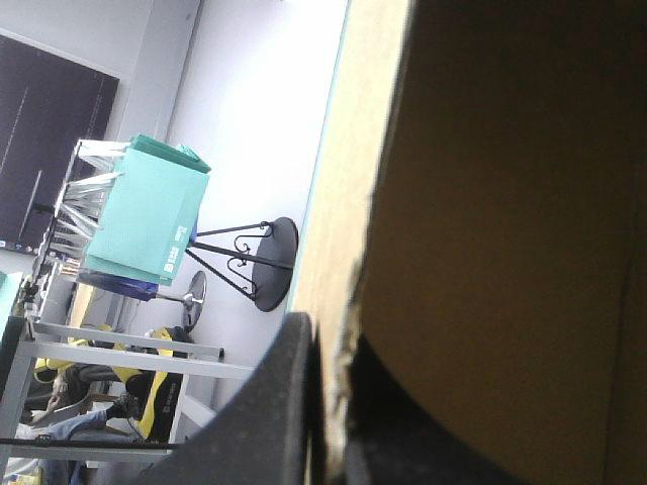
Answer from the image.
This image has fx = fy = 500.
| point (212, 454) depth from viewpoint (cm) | 6 |
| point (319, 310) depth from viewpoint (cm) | 10 |
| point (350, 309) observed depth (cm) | 7 |
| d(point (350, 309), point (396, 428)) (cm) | 2 |
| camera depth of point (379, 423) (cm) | 7 |
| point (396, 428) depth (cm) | 7 |
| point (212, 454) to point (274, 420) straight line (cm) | 1 |
